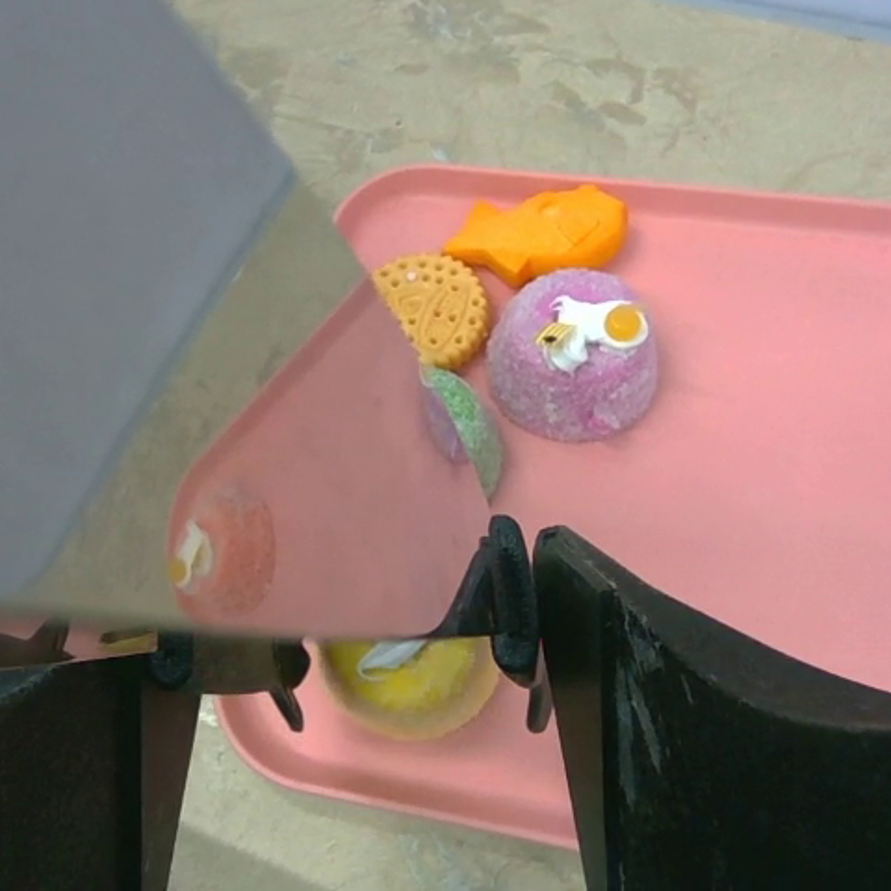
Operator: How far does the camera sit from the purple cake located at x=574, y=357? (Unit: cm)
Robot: 23.6 cm
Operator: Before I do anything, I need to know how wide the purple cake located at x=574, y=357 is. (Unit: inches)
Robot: 2.0 in
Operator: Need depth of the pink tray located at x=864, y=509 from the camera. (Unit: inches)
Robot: 9.6 in
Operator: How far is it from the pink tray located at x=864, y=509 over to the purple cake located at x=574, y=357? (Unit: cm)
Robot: 10.2 cm
